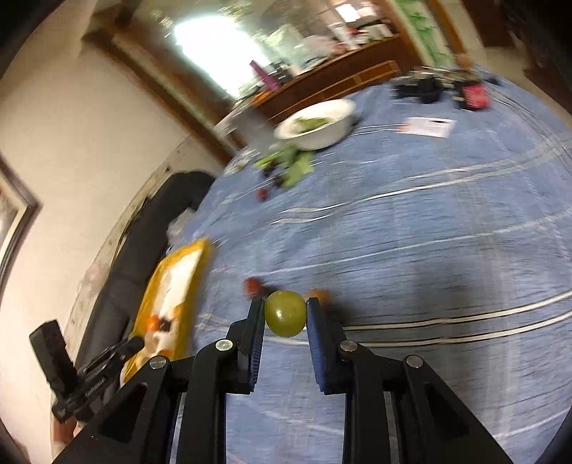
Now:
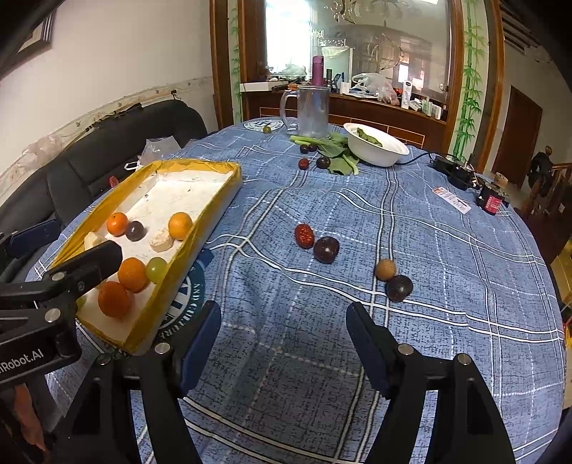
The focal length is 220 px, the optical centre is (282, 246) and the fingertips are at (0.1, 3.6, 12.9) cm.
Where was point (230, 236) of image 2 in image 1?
[200, 317]
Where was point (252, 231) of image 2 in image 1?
[214, 305]
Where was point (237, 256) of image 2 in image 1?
[203, 332]
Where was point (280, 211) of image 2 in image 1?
[232, 273]
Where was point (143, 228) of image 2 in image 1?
[169, 321]
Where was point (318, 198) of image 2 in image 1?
[261, 241]
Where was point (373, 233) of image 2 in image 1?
[317, 249]
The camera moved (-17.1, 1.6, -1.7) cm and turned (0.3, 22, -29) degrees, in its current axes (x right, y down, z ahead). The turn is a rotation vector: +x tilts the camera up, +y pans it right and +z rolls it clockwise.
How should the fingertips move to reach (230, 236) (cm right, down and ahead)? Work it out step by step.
Same point in image 1: (200, 317)
Lens distortion: too large to triangulate
Estimated depth ≈ 21.4 cm
Right of the camera = (x - centre x) · depth / focal length = (230 - 282) · 21.4 / 220 = -5.1 cm
Down from the camera = (y - centre y) · depth / focal length = (236 - 246) · 21.4 / 220 = -1.0 cm
Offset = (right, down, depth) - fingertips = (-5.1, -1.0, 21.4) - (0.1, 3.6, 12.9) = (-5.2, -4.6, 8.5) cm
Between the fingers? no
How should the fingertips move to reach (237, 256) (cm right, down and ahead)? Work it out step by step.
Same point in image 1: (203, 332)
Lens distortion: too large to triangulate
Estimated depth ≈ 19.3 cm
Right of the camera = (x - centre x) · depth / focal length = (237 - 282) · 19.3 / 220 = -3.9 cm
Down from the camera = (y - centre y) · depth / focal length = (256 - 246) · 19.3 / 220 = 0.9 cm
Offset = (right, down, depth) - fingertips = (-3.9, 0.9, 19.3) - (0.1, 3.6, 12.9) = (-4.0, -2.7, 6.4) cm
Between the fingers? no
